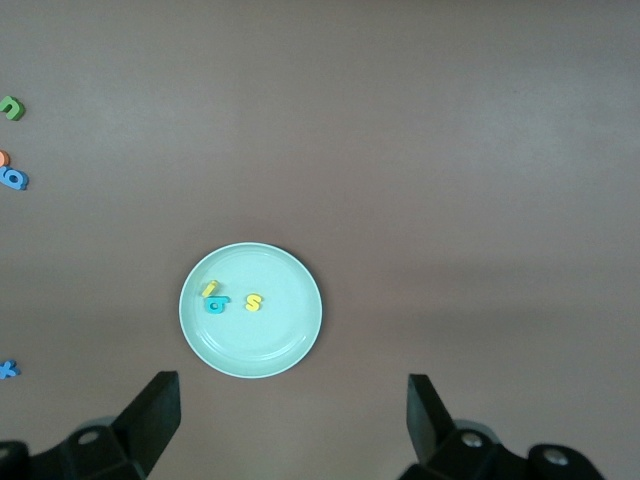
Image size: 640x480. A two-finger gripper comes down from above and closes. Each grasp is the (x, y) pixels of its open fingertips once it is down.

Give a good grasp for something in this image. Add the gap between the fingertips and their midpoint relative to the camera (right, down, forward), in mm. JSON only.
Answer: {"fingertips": [[182, 277], [237, 301]], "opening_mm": 85, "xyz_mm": [-161, 69, 554]}

